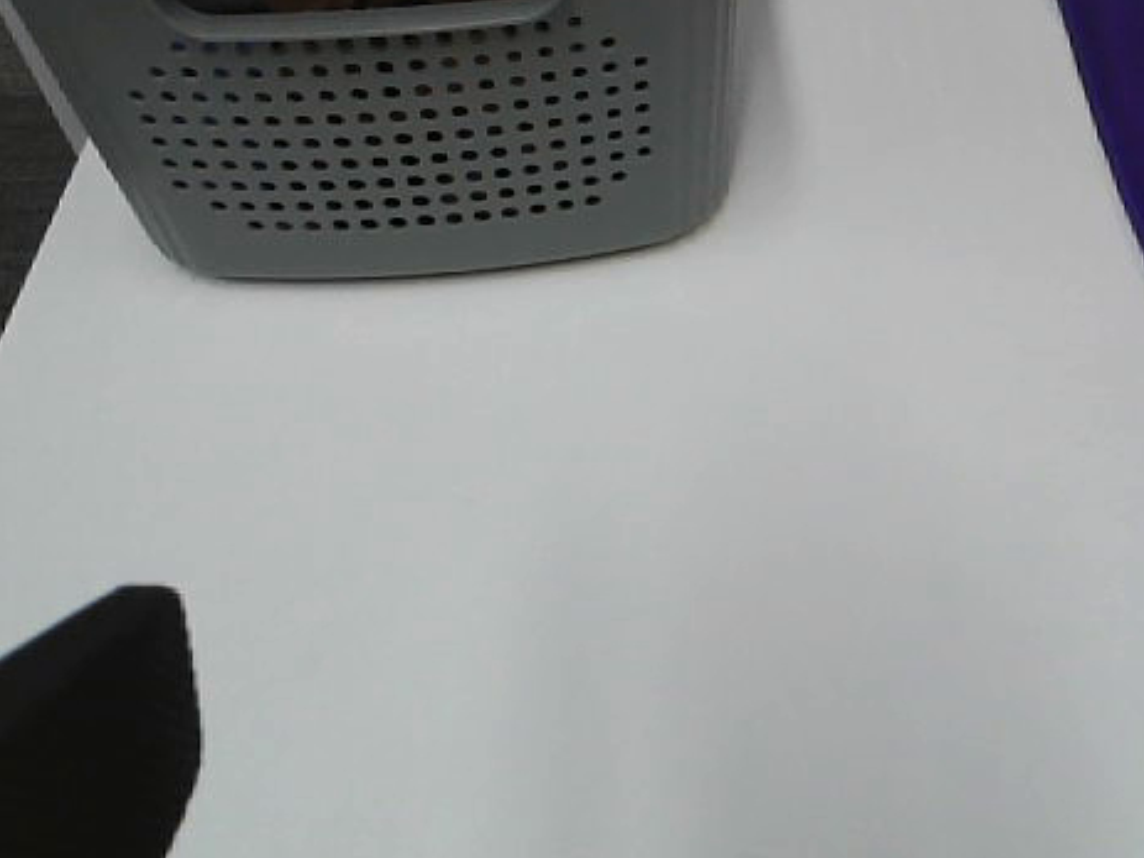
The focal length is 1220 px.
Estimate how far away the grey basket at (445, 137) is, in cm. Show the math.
Physical size ≈ 21.9 cm
Edge pixels: (50, 61), (731, 26)
Size in the image = √((731 − 50)² + (61 − 26)²) = 682 px
Distance = focal length × physical size / size in the image = 1220 × 21.9 / 682 = 39.2 cm
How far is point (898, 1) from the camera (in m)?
0.588
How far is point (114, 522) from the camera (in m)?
0.412
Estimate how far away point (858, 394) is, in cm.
44.1
